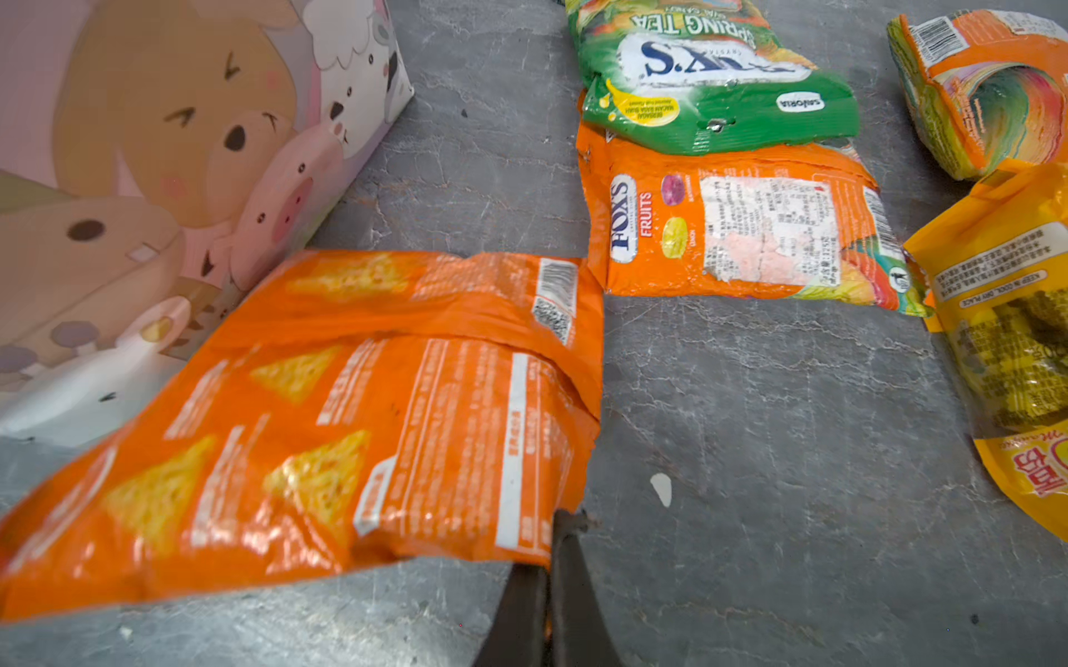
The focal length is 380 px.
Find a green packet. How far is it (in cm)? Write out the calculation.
Position in the image: (695, 81)
Edges: (583, 77), (839, 77)
Apparent size = 839 − 583 = 256 px
True size ≈ 12.8 cm
Depth = focal length × true size ÷ apparent size = 380 × 12.8 ÷ 256 = 19.0 cm
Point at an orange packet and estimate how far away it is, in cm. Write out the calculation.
Position in the image: (765, 223)
Edges: (589, 208), (892, 229)
Apparent size = √((892 − 589)² + (229 − 208)²) = 304 px
True size ≈ 13.8 cm
Depth = focal length × true size ÷ apparent size = 380 × 13.8 ÷ 304 = 17.2 cm
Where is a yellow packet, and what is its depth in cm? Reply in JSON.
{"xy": [988, 251], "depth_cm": 17.1}
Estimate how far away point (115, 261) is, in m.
0.09
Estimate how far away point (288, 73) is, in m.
0.12
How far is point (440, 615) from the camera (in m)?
0.14
